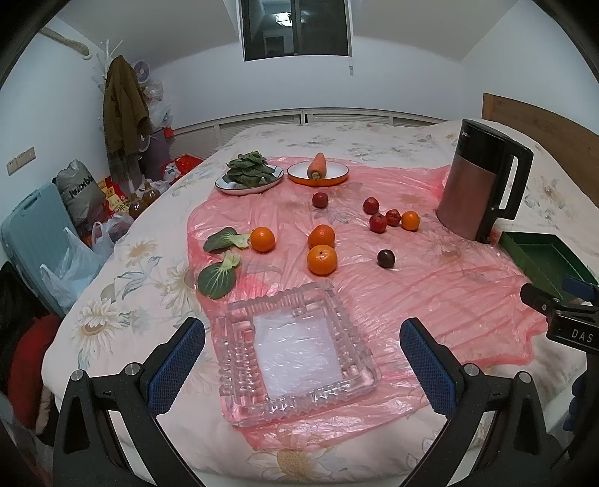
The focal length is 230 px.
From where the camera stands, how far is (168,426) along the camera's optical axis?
155 millimetres

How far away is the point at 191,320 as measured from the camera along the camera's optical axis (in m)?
0.095

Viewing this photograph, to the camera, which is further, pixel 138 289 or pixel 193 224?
pixel 193 224

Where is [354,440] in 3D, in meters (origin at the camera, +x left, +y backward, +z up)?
(-0.047, -0.147, -0.164)

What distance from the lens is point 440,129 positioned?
3.506 ft

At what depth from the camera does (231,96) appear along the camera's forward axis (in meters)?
1.650

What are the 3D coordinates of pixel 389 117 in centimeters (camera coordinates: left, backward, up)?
(-82.6, -176.5, 125.7)

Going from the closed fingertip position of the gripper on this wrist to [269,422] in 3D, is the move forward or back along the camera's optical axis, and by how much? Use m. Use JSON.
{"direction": "forward", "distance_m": 0.033}

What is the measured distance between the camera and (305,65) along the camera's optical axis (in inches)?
58.66

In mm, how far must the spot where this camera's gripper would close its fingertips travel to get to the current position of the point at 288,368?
126

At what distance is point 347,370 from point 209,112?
2256 millimetres

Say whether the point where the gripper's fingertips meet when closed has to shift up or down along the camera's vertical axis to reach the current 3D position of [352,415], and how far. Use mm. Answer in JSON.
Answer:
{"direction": "down", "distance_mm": 114}

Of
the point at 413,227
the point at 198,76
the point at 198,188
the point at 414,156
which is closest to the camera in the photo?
the point at 413,227

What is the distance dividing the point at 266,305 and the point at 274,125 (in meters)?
1.397

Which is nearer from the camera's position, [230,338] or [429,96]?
[230,338]

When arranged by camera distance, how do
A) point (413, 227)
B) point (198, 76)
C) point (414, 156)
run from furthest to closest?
point (198, 76) > point (414, 156) > point (413, 227)

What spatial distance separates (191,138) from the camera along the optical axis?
1.857m

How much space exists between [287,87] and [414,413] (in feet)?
7.136

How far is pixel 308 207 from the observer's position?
46.9 centimetres

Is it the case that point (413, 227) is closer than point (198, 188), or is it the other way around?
point (413, 227)

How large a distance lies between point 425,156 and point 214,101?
6.048ft

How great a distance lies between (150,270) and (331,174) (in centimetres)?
51.9

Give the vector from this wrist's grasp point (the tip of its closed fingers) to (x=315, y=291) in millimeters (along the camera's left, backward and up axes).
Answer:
(-18, -145, -12)

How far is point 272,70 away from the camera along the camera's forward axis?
1.518 m

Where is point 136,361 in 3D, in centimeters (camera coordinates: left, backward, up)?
(20.6, -21.1, -13.7)

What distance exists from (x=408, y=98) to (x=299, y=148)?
1.600 metres

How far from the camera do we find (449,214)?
41.6 cm
